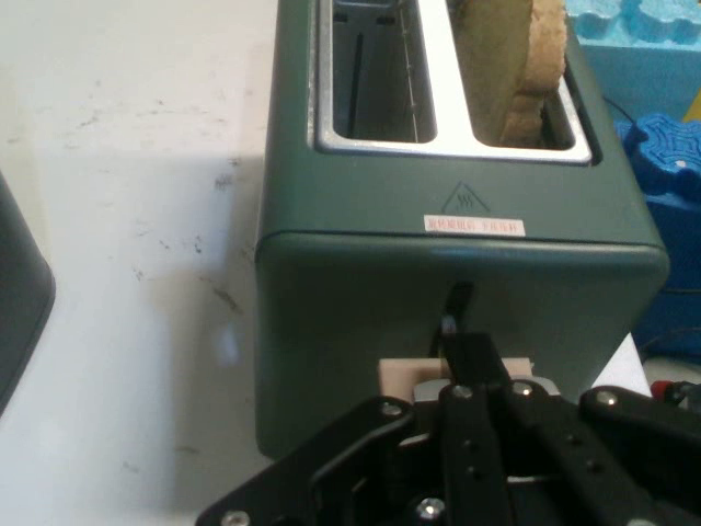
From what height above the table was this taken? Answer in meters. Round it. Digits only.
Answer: 0.30
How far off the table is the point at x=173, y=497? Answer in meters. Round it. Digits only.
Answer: 0.00
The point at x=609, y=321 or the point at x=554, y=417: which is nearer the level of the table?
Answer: point at x=609, y=321
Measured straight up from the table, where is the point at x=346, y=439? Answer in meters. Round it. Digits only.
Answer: 0.18
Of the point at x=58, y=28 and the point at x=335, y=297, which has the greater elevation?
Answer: point at x=335, y=297
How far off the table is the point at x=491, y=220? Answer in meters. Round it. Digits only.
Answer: 0.16
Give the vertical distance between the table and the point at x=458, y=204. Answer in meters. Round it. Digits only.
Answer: 0.16
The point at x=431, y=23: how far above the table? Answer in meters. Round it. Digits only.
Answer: 0.16
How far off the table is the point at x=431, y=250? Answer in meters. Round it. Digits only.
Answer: 0.15
